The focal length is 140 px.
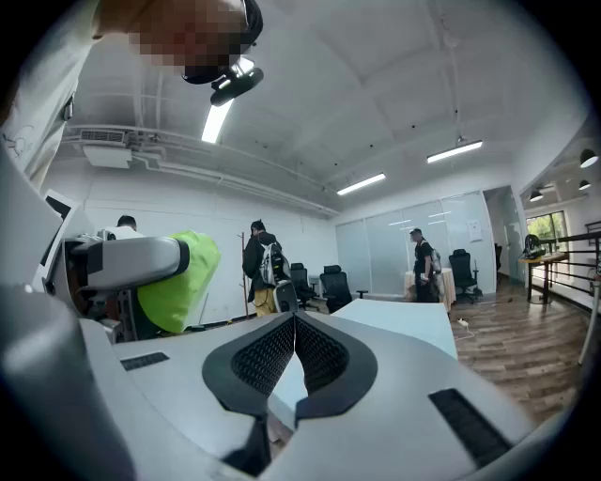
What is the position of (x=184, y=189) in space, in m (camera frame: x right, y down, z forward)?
(-2.143, -0.957, 2.116)

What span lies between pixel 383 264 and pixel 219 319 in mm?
3949

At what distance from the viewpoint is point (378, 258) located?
3.50 m

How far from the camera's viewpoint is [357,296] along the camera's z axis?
377.1cm

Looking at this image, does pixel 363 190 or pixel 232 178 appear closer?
pixel 232 178

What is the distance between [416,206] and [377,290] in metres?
2.40

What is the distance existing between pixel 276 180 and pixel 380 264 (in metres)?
3.44

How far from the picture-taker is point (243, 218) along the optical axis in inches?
111.14

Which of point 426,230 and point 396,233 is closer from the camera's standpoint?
point 426,230

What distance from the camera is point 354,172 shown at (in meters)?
3.52

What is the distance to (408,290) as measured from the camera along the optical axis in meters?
2.39

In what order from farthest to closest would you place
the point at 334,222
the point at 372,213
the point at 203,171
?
1. the point at 334,222
2. the point at 372,213
3. the point at 203,171

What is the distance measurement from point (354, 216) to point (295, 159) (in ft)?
7.72

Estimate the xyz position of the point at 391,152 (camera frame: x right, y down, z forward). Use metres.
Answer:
(2.010, -1.949, 2.517)

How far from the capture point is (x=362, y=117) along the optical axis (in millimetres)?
1985

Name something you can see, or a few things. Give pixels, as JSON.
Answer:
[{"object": "cabbage", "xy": [177, 281]}]

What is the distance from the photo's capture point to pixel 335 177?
3.56 meters

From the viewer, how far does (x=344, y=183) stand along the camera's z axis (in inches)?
160.20
